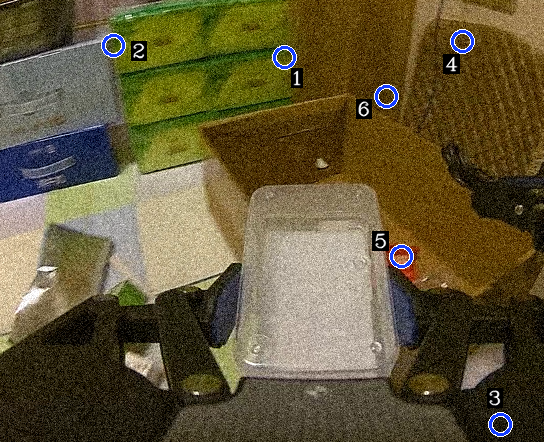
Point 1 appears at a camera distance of 53.1 centimeters.
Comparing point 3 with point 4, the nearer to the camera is point 3.
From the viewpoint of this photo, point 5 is 40.6 centimeters away.
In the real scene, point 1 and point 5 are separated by 32.8 centimeters, point to point.
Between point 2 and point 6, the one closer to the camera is point 2.
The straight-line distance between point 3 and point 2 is 53.4 centimeters.
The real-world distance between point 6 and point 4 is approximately 28.9 centimeters.
